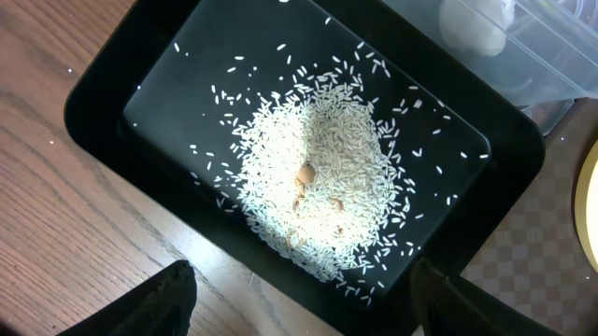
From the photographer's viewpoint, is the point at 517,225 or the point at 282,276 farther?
the point at 517,225

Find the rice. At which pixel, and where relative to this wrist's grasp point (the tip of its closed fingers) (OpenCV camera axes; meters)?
[318, 188], offset (0.013, -0.019, 0.133)

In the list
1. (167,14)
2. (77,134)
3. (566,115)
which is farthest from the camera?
(566,115)

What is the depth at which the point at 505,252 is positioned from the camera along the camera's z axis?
239 millimetres

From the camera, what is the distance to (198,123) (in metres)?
0.23

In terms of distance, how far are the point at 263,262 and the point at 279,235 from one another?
0.03 meters

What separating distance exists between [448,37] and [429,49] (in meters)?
0.03

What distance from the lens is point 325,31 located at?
22.5cm

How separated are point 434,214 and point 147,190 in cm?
20.7

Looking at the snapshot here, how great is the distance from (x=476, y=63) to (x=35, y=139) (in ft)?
1.09

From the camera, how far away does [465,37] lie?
0.20m

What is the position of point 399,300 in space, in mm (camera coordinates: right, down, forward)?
(74, 100, 229)

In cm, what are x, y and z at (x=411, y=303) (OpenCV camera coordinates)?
(7.9, 9.7, 21.7)

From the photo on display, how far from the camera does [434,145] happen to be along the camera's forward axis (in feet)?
0.76

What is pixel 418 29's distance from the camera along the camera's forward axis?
7.36 inches

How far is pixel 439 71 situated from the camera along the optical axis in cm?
20.7

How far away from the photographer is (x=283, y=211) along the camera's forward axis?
0.23m

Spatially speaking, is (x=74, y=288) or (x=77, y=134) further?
(x=74, y=288)
